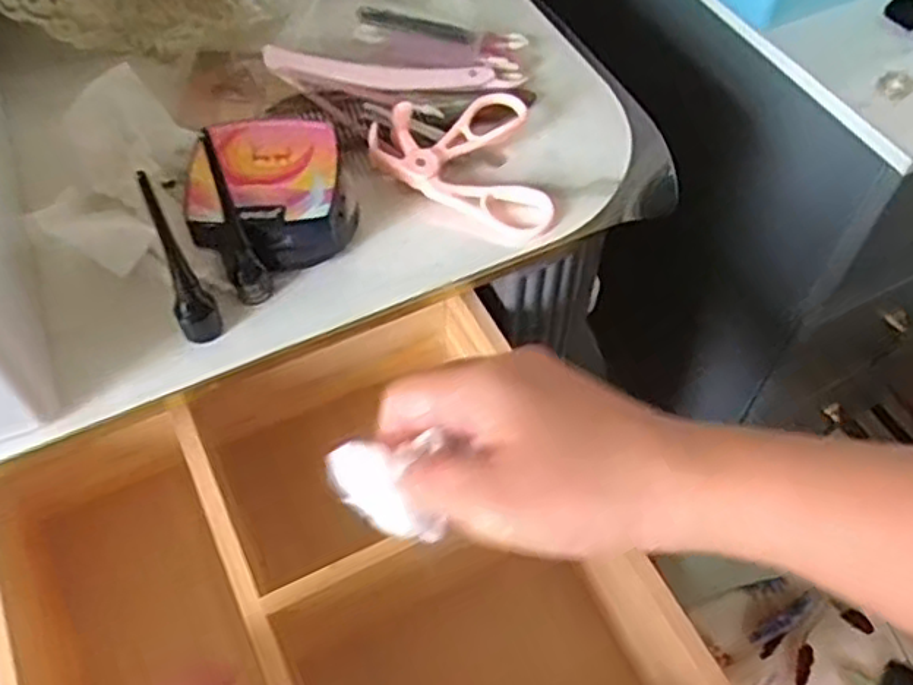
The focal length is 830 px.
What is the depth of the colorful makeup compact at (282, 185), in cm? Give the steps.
Edges: (184, 209), (359, 210)
Actual size across the view ≈ 8.1 cm
Apparent size = √((359 - 184)² + (210 - 209)²) = 175 px
Depth = focal length · actual size / apparent size = 830 · 8.1 / 175 = 38.4 cm
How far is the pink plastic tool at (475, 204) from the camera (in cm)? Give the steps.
Edges: (371, 125), (552, 225)
Actual size across the view ≈ 10.2 cm
Apparent size = √((552 - 371)² + (225 - 125)²) = 207 px
Depth = focal length · actual size / apparent size = 830 · 10.2 / 207 = 40.9 cm
